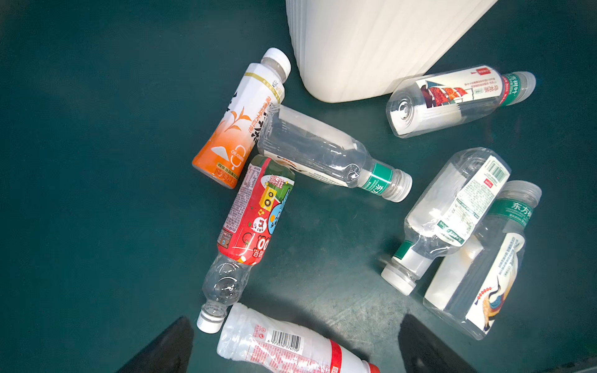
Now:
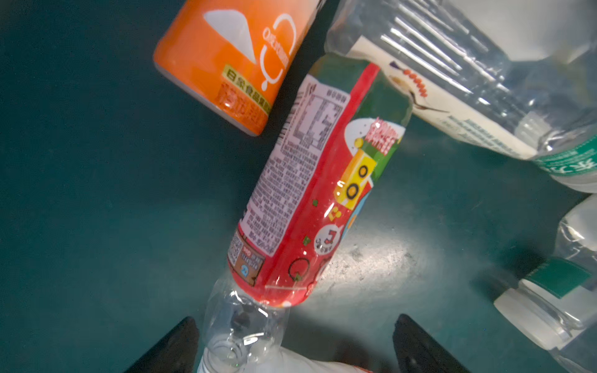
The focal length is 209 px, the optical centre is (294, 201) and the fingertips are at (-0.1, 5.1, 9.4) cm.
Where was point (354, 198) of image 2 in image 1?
[269, 205]
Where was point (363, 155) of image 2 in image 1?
[269, 188]
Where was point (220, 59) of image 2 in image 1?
[216, 161]
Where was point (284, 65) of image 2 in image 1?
[241, 160]
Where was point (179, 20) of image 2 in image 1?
[202, 150]
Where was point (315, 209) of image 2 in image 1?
[252, 210]
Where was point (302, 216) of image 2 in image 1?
[246, 213]
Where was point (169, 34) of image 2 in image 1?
[198, 155]
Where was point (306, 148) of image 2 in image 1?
[247, 187]
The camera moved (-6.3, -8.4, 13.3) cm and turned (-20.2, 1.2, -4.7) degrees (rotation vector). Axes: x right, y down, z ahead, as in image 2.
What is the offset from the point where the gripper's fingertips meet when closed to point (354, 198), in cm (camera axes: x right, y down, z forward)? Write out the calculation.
In image 1: (269, 205)
Lens distortion: small
Corrected for the turn = (269, 205) rotated by (20.2, -1.2, 4.7) degrees = (266, 126)
Parallax in x = 266 - 354 = -88 px
Pixels from centre = 266 - 294 = -28 px
Depth = (focal length * move right - pixels from centre * move ahead) / parallax = (209 * (-6.3) - (-28) * 13.3) / (-88) = (-1316.7 - (-372.4)) / (-88) = -944.3 / (-88) = 10.7 cm
Right of the camera = (x - centre x) * depth / focal length = (354 - 294) * 10.7 / 209 = 3.1 cm
Down from the camera = (y - centre y) * depth / focal length = (198 - 201) * 10.7 / 209 = -0.2 cm
From the fingertips = (right, down, depth) - fingertips = (3.1, -0.2, 10.7) - (-0.1, 5.1, 9.4) = (3.2, -5.3, 1.3) cm
Is that point where the fingertips would close? no
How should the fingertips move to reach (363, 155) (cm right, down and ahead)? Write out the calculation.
In image 1: (269, 188)
Lens distortion: small
Corrected for the turn = (269, 188) rotated by (20.2, -1.2, 4.7) degrees = (266, 106)
Parallax in x = 266 - 363 = -97 px
Pixels from centre = 266 - 294 = -28 px
Depth = (focal length * move right - pixels from centre * move ahead) / parallax = (209 * (-6.3) - (-28) * 13.3) / (-97) = (-1316.7 - (-372.4)) / (-97) = -944.3 / (-97) = 9.7 cm
Right of the camera: about 3.2 cm
Down from the camera: about -2.0 cm
From the fingertips = (right, down, depth) - fingertips = (3.2, -2.0, 9.7) - (-0.1, 5.1, 9.4) = (3.3, -7.1, 0.3) cm
Is that point where the fingertips would close? no
